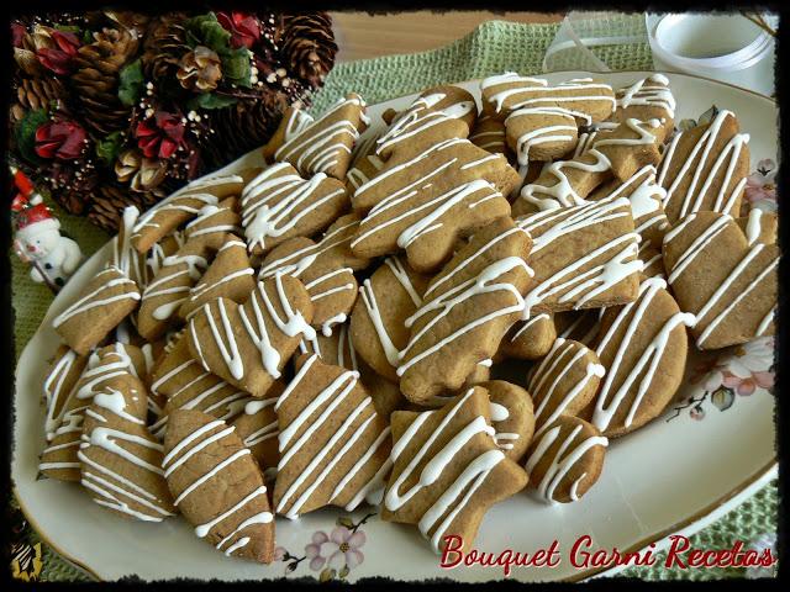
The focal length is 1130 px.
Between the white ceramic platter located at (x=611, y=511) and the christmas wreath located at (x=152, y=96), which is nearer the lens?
white ceramic platter
